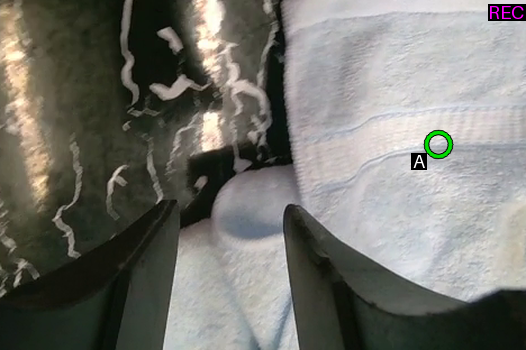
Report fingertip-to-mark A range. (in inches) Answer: 5.4
